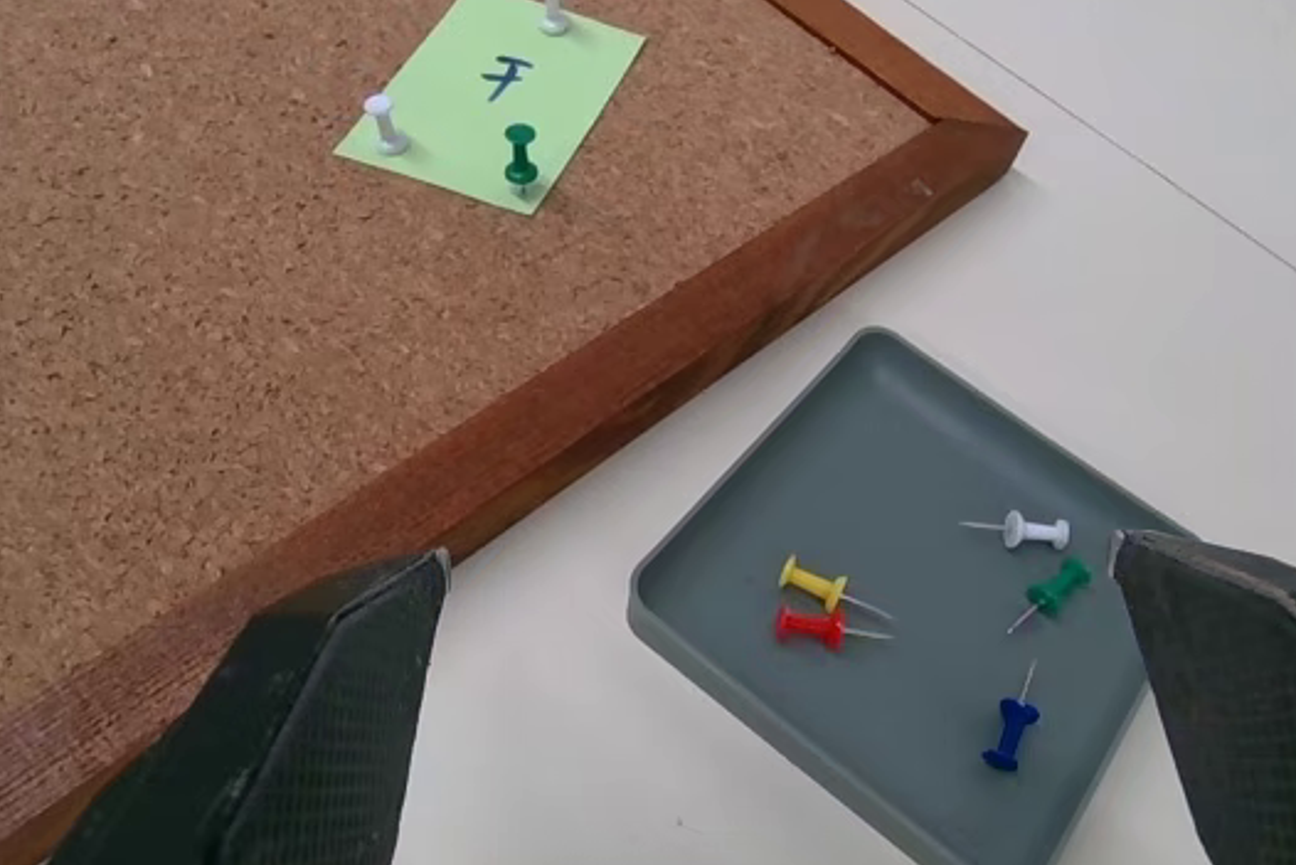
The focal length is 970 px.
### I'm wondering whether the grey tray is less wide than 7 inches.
yes

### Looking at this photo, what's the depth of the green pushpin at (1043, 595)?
approximately 8.0 inches

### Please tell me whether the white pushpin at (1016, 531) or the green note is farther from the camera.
the green note

